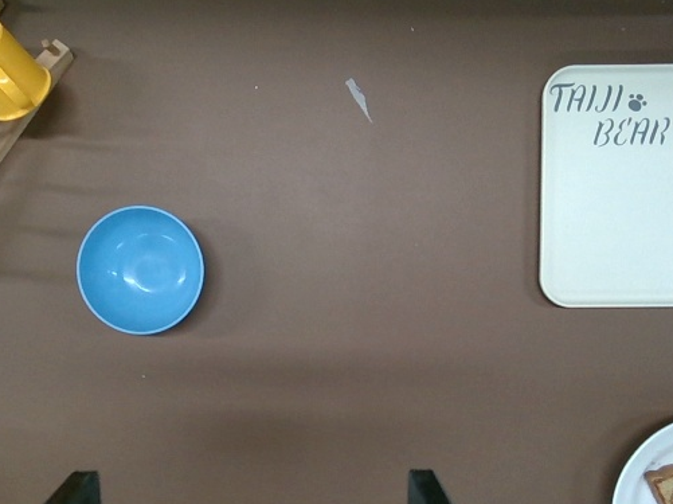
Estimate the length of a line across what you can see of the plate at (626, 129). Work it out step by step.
True span ≈ 26.5 cm
Opposite edges: (627, 65), (627, 305)
Apparent span = 305 - 65 = 240 px
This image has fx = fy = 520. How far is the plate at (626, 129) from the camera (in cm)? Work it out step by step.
Distance = focal length * true span / apparent span = 520 * 26.5 / 240 = 57.4 cm
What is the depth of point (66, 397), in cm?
60.3
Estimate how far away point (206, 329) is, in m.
0.594
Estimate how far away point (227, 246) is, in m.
0.590
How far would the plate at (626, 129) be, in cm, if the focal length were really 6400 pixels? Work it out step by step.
Distance = focal length * true span / apparent span = 6400 * 26.5 / 240 = 706.7 cm
